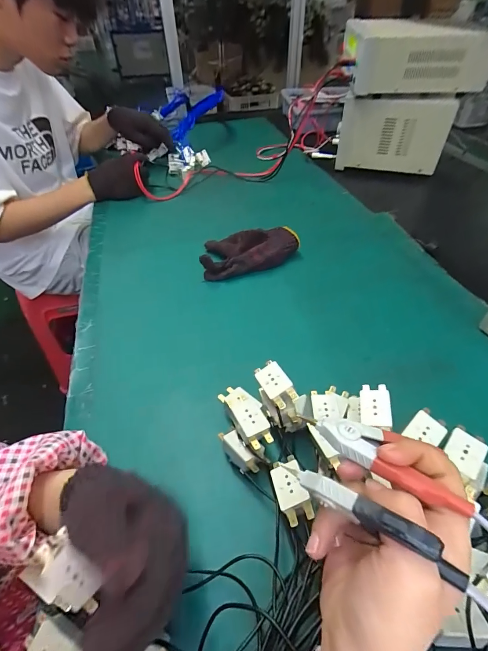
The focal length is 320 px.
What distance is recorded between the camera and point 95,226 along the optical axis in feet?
2.237

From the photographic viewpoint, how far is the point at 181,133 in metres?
0.950

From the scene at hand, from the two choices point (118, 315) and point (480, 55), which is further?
point (480, 55)

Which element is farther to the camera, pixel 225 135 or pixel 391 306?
pixel 225 135

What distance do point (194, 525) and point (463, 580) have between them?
0.721 ft

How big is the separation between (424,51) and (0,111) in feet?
2.999

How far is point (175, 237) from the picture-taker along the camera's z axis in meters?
0.650

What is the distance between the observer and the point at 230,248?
0.583 metres

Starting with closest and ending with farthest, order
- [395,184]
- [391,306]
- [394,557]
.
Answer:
[394,557] → [391,306] → [395,184]

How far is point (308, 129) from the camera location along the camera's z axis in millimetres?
1013

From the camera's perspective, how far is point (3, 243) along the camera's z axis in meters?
0.765

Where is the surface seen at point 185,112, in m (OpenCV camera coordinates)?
(-0.215, -0.779, 1.166)

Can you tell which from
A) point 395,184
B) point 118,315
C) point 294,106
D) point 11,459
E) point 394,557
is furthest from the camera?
point 294,106

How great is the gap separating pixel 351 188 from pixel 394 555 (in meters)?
0.964

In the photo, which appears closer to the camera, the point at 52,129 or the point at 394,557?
the point at 394,557

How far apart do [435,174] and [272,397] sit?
856mm

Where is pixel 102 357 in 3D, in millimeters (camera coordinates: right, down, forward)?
(-197, 44, 444)

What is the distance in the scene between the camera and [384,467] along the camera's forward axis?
7.31 inches

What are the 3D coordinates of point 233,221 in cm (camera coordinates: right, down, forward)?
(-2.5, -23.8, 73.0)

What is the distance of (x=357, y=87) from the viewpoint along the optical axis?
771mm

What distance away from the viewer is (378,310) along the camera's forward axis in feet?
1.845

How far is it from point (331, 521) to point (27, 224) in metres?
0.877

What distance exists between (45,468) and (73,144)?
3.255 ft
